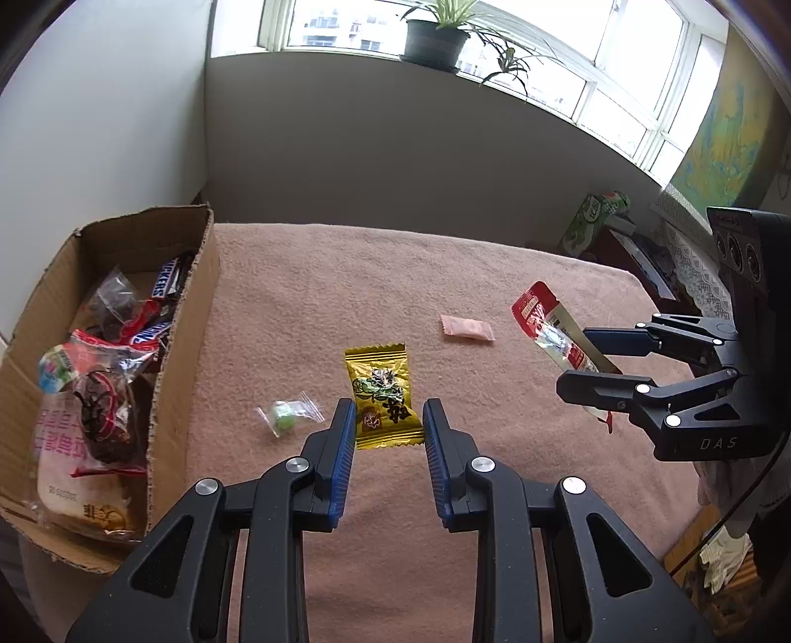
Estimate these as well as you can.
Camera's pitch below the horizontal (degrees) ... 48 deg
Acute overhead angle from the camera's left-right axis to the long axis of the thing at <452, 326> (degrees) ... 2 deg
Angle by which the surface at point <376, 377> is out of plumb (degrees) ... 80 deg
